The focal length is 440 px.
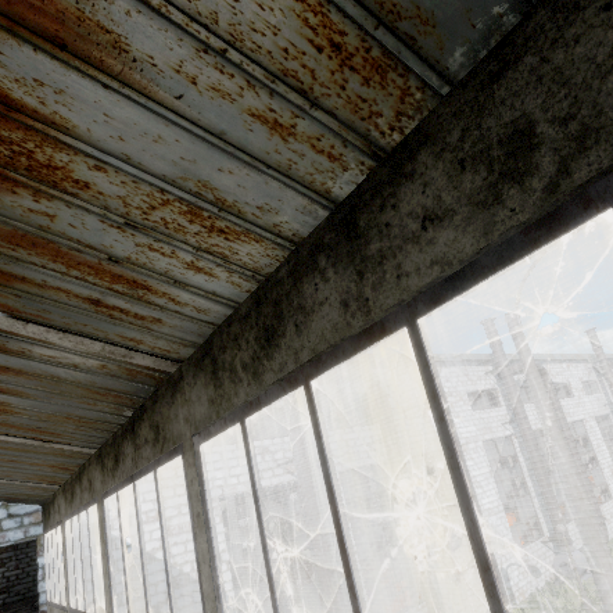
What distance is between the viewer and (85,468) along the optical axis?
20.8ft

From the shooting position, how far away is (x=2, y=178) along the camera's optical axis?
6.71ft

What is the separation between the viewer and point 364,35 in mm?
1465

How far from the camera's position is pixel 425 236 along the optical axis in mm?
1592

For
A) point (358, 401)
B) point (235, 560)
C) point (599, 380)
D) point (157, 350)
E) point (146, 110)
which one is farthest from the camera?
point (599, 380)

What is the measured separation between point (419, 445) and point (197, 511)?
53.7ft

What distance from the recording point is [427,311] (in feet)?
5.12

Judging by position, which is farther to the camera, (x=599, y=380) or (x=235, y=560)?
(x=599, y=380)

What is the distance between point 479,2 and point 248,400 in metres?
2.08

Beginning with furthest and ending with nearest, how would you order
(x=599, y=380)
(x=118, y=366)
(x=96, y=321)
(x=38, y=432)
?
(x=599, y=380), (x=38, y=432), (x=118, y=366), (x=96, y=321)

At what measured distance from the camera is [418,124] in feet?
5.47

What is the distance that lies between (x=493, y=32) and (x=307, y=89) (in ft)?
1.98

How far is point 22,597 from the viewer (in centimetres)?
2273

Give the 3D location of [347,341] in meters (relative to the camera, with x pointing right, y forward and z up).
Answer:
(0.18, 1.90, -0.16)

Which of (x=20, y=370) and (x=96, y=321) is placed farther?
(x=20, y=370)

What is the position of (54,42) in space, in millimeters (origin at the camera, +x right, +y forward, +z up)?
(-775, 1565, 805)

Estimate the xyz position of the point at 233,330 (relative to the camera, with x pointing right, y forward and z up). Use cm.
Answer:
(-44, 277, -17)

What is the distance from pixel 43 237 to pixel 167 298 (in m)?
0.67

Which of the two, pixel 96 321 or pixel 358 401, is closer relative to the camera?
pixel 96 321

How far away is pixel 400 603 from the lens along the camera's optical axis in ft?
55.7

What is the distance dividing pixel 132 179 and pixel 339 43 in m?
1.02

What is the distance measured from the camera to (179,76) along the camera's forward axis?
5.32 feet

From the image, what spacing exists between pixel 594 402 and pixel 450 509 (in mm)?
15093
